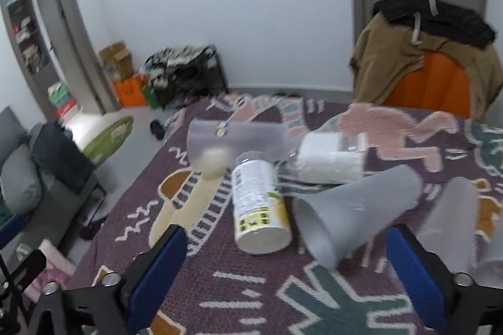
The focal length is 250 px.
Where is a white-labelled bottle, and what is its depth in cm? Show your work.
Location: (332, 159)
Edge pixels: (294, 155), (365, 160)
Apparent size = sqrt((365 - 294)^2 + (160 - 155)^2) = 71 px
Physical size ≈ 9.3 cm
Distance from the camera = focal length * physical size / apparent size = 250 * 9.3 / 71 = 32.7 cm
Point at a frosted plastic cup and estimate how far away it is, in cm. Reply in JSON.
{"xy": [353, 214], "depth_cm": 23.8}
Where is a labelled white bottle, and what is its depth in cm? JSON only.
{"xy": [258, 206], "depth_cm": 27.3}
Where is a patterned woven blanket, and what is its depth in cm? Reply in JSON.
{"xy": [323, 331], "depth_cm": 21.6}
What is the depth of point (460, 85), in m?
0.754
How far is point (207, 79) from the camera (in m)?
1.794
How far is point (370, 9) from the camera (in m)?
1.305
